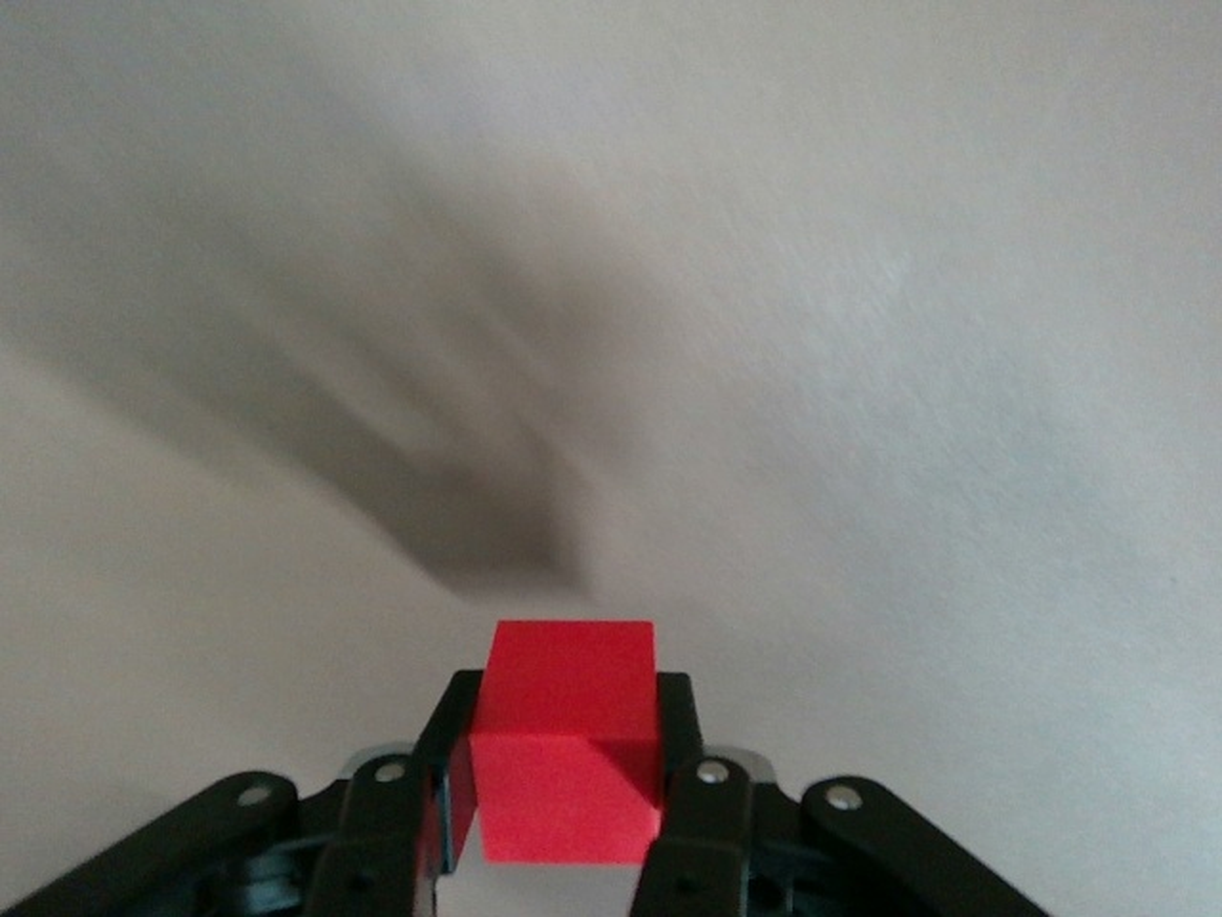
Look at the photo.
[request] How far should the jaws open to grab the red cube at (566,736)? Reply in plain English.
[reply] Looks like 33 millimeters.
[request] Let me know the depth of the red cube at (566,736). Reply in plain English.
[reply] Close to 132 millimeters.
